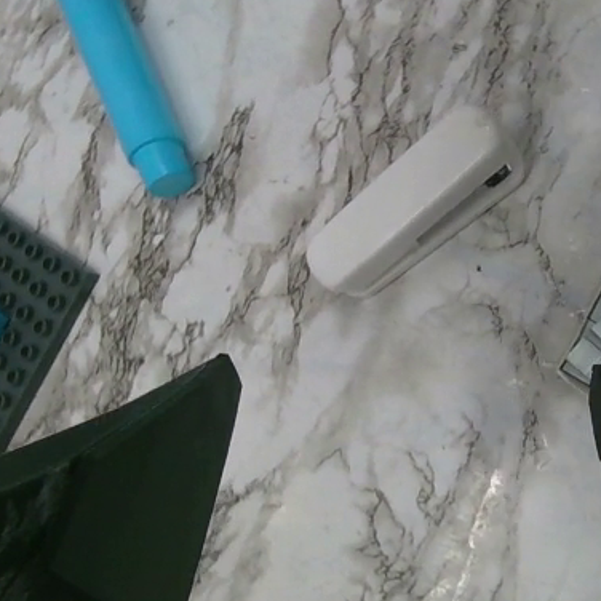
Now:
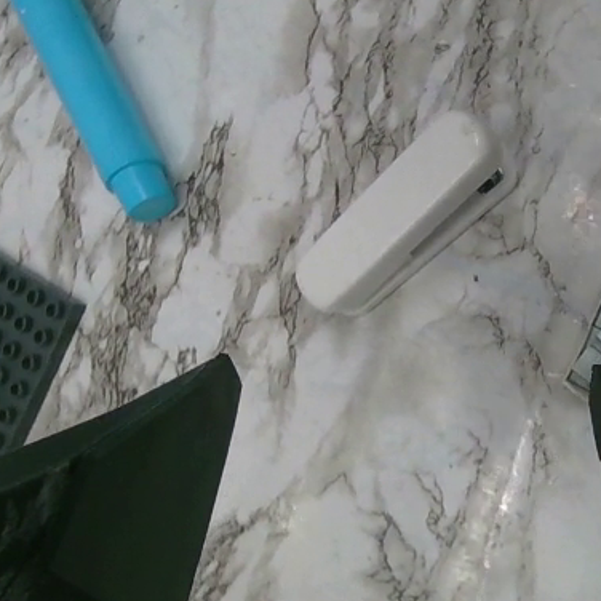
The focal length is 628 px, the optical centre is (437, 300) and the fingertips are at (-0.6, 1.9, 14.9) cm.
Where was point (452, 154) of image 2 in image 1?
[464, 145]
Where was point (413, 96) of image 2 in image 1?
[429, 92]
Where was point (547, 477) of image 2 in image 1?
[536, 462]
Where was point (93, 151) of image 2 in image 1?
[118, 125]
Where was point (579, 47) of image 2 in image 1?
[590, 54]
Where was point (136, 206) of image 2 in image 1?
[156, 181]
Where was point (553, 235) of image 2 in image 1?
[555, 231]
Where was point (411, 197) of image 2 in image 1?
[422, 184]
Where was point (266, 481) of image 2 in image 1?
[263, 453]
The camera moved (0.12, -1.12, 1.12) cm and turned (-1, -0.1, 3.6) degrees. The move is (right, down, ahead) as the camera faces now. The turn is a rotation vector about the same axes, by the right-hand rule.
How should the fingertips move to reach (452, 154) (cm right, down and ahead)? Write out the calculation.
Same point in image 1: (464, 145)
Lens distortion: small
Without the rotation = (464, 145) rotated by (1, 0.1, -3.6) degrees = (455, 132)
Parallax in y = 132 - 154 = -22 px
Pixels from centre = 132 - 300 = -168 px
Depth = (focal length · move down - pixels from centre · move ahead) / parallax = (628 · (-1.12) - (-168) · 1.12) / (-22) = (-703.36 - (-188.16)) / (-22) = -515.2 / (-22) = 23.4 cm
Right of the camera = (x - centre x) · depth / focal length = (452 - 437) · 23.4 / 628 = 0.6 cm
Down from the camera = (y - centre y) · depth / focal length = (154 - 300) · 23.4 / 628 = -5.4 cm
Offset = (right, down, depth) - fingertips = (0.6, -5.4, 23.4) - (-0.6, 1.9, 14.9) = (1.2, -7.3, 8.5) cm
If I closed now, would that point be between the fingertips? no
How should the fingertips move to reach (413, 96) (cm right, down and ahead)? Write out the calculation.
Same point in image 1: (429, 92)
Lens distortion: small
Without the rotation = (429, 92) rotated by (1, 0.1, -3.6) degrees = (417, 81)
Parallax in y = 81 - 96 = -15 px
Pixels from centre = 81 - 300 = -219 px
Depth = (focal length · move down - pixels from centre · move ahead) / parallax = (628 · (-1.12) - (-219) · 1.12) / (-15) = (-703.36 - (-245.28)) / (-15) = -458.08 / (-15) = 30.5 cm
Right of the camera = (x - centre x) · depth / focal length = (413 - 437) · 30.5 / 628 = -1.2 cm
Down from the camera = (y - centre y) · depth / focal length = (96 - 300) · 30.5 / 628 = -9.9 cm
Offset = (right, down, depth) - fingertips = (-1.2, -9.9, 30.5) - (-0.6, 1.9, 14.9) = (-0.6, -11.8, 15.6) cm
If I closed now, would that point be between the fingertips? no
